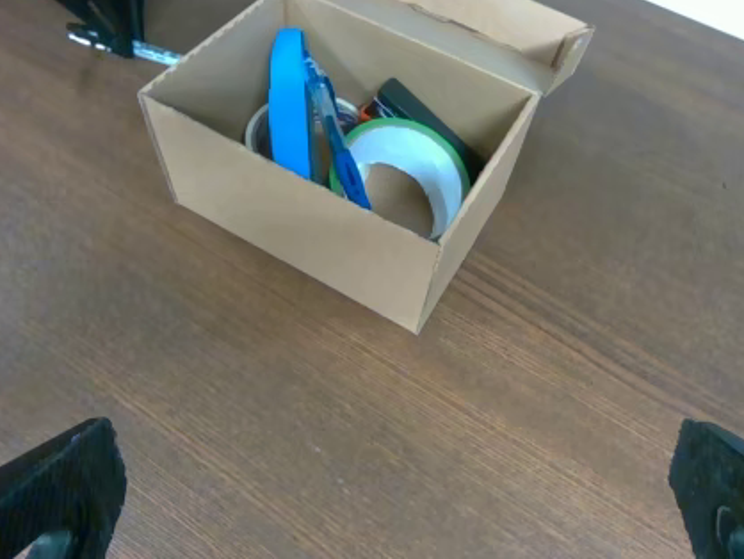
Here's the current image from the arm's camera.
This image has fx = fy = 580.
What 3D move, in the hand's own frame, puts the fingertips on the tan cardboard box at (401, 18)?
left 3 mm, up 41 mm, forward 371 mm
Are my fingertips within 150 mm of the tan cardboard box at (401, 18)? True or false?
false
